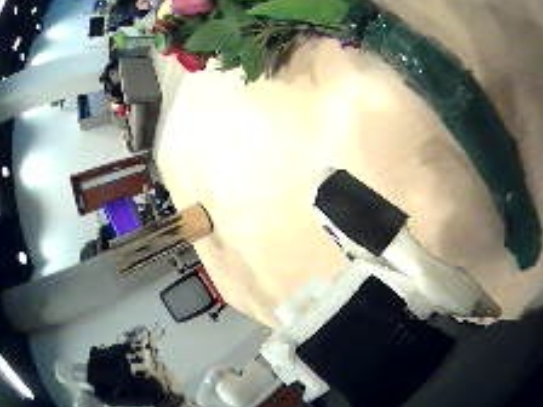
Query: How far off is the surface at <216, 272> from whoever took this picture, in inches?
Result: 27.9 inches.
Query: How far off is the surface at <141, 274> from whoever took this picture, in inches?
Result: 82.4 inches.
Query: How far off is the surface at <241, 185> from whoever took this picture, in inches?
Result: 13.6 inches.
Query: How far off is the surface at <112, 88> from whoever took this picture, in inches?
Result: 73.4 inches.
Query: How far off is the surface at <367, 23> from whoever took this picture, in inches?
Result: 3.0 inches.
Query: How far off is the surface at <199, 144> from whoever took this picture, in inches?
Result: 15.7 inches.
